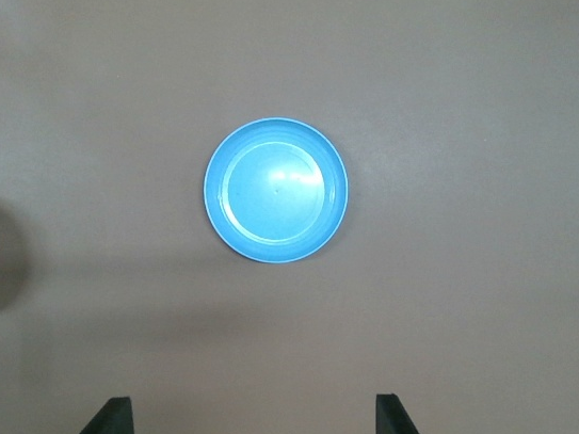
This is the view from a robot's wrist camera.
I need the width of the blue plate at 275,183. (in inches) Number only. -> 7.7
